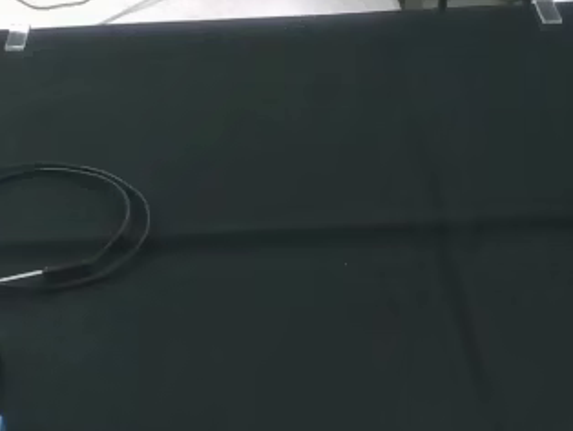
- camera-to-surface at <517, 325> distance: 0.72m
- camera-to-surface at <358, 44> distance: 1.02m
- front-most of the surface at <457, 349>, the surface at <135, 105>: the surface at <457, 349>
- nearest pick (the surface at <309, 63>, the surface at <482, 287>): the surface at <482, 287>
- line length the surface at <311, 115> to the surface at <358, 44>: 0.13m
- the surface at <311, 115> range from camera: 0.93m
